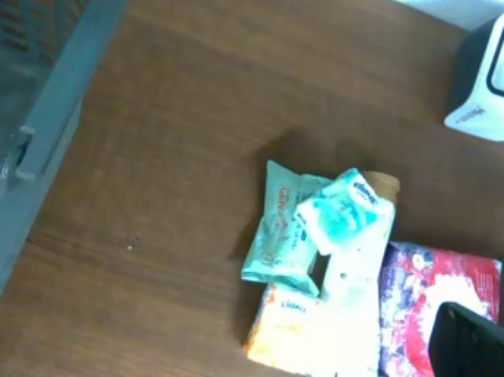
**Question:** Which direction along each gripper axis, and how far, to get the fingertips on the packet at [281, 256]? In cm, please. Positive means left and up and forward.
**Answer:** -7.9, -21.0, 30.3

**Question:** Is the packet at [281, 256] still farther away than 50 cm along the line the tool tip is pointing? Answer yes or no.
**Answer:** no

